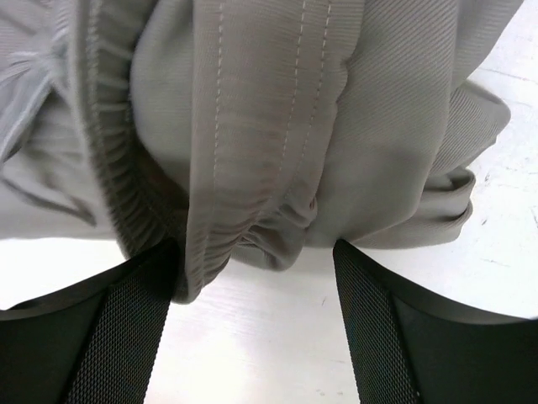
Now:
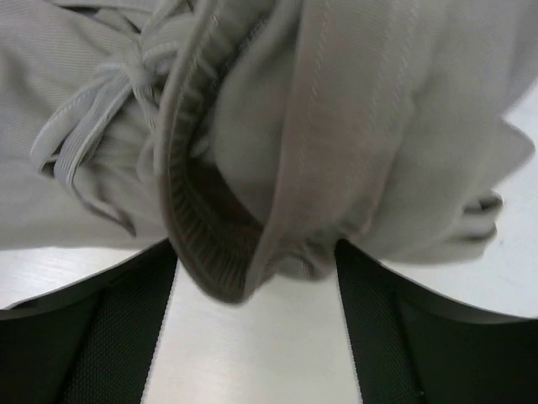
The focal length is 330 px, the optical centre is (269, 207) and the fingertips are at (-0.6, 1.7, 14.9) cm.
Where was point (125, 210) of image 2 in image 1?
[81, 199]
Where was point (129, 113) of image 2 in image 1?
[60, 98]
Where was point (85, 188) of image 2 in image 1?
[29, 176]
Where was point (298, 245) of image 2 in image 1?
[241, 232]
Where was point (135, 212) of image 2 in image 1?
[92, 200]
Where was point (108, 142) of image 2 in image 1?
[45, 128]
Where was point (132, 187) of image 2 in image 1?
[81, 173]
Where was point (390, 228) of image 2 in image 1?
[343, 210]
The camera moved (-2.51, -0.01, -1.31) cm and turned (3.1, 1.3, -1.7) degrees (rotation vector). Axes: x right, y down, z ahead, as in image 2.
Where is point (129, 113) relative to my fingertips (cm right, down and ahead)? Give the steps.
Same point in image 1: (60, 98)
Lens distortion: small
Without the rotation = (60, 98) rotated by (-3.1, -1.3, 1.7) degrees = (56, 110)
Shift in x = 56 - 129 = -73 px
Pixels from centre = 56 - 269 = -213 px
Depth = (focal length · move right - pixels from centre · move ahead) / shift = (330 · (-2.51) - (-213) · (-1.31)) / (-73) = (-828.3 - 279.03) / (-73) = -1107.33 / (-73) = 15.2 cm
Right of the camera = (x - centre x) · depth / focal length = (129 - 269) · 15.2 / 330 = -6.4 cm
Down from the camera = (y - centre y) · depth / focal length = (113 - 207) · 15.2 / 330 = -4.3 cm
From the fingertips = (right, down, depth) - fingertips = (-6.4, -4.3, 15.2) - (-0.6, 1.7, 14.9) = (-5.8, -6.0, 0.3) cm
Is that point where the fingertips would close? no
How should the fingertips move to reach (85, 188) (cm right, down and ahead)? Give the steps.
Same point in image 1: (29, 176)
Lens distortion: small
Without the rotation = (29, 176) rotated by (-3.1, -1.3, 1.7) degrees = (19, 186)
Shift in x = 19 - 85 = -66 px
Pixels from centre = 19 - 269 = -250 px
Depth = (focal length · move right - pixels from centre · move ahead) / shift = (330 · (-2.51) - (-250) · (-1.31)) / (-66) = (-828.3 - 327.5) / (-66) = -1155.8 / (-66) = 17.5 cm
Right of the camera = (x - centre x) · depth / focal length = (85 - 269) · 17.5 / 330 = -9.8 cm
Down from the camera = (y - centre y) · depth / focal length = (188 - 207) · 17.5 / 330 = -1.0 cm
From the fingertips = (right, down, depth) - fingertips = (-9.8, -1.0, 17.5) - (-0.6, 1.7, 14.9) = (-9.2, -2.7, 2.6) cm
Is that point where the fingertips would close? no
